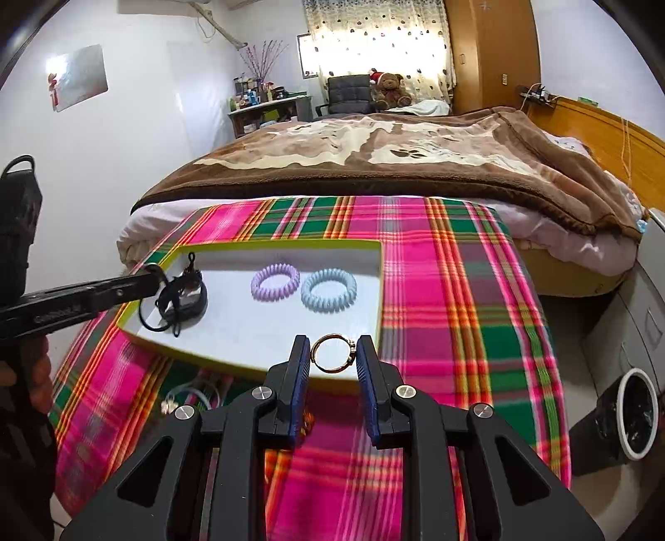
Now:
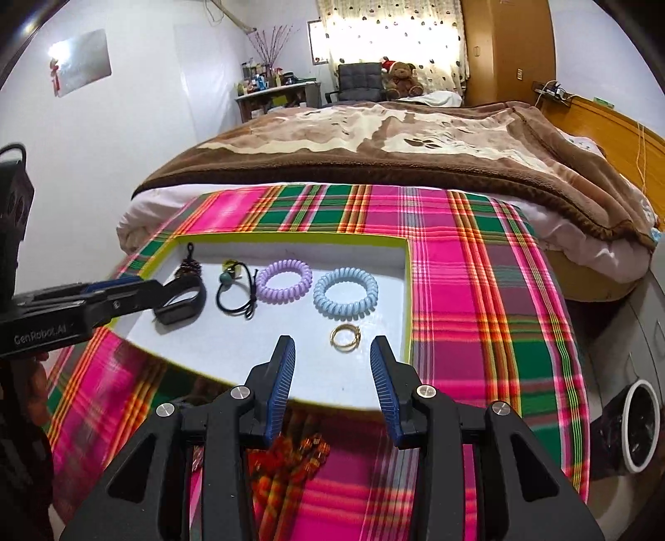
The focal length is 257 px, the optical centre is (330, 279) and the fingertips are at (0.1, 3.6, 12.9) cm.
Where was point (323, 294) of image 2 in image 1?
[309, 292]
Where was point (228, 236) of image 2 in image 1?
[226, 245]
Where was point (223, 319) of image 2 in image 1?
[224, 315]
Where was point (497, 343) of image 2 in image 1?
[465, 328]
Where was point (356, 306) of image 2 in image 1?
[337, 300]
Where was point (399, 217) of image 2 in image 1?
[378, 224]
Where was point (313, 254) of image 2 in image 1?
[302, 257]
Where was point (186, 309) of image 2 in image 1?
[189, 311]
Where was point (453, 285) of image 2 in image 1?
[425, 281]
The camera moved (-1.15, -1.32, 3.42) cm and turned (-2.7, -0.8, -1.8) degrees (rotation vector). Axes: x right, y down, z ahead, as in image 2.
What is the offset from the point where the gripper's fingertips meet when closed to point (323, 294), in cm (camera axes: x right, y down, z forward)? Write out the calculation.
In image 1: (309, 292)
Lens distortion: small
With the camera's turn undone = (309, 292) rotated by (2.7, 0.8, 1.8) degrees = (312, 279)
Disparity in y = 279 - 294 = -15 px
Pixels from centre = 279 - 279 = 0 px
Depth = (focal length × move down - pixels from centre × move ahead) / disparity = (257 × (-1.32) - 0 × 3.42) / (-15) = (-339.24 - 0) / (-15) = -339.24 / (-15) = 22.6 cm
Right of the camera = (x - centre x) × depth / focal length = (323 - 330) × 22.6 / 257 = -0.6 cm
Down from the camera = (y - centre y) × depth / focal length = (294 - 279) × 22.6 / 257 = 1.3 cm
Offset = (right, down, depth) - fingertips = (-0.6, 1.3, 22.6) - (0.1, 3.6, 12.9) = (-0.7, -2.3, 9.7) cm
Would closing now pinch that exact spot? no
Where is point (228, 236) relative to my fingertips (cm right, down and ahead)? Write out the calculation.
In image 1: (226, 245)
Lens distortion: small
With the camera's turn undone = (226, 245) rotated by (2.7, 0.8, 1.8) degrees = (231, 230)
Disparity in y = 230 - 236 = -6 px, too small to triangulate
Depth by eye ≈ 26.5 cm
Right of the camera ≈ -11.2 cm
Down from the camera ≈ -4.8 cm
Offset = (right, down, depth) - fingertips = (-11.2, -4.8, 26.5) - (0.1, 3.6, 12.9) = (-11.3, -8.4, 13.6) cm
Would closing now pinch that exact spot? no
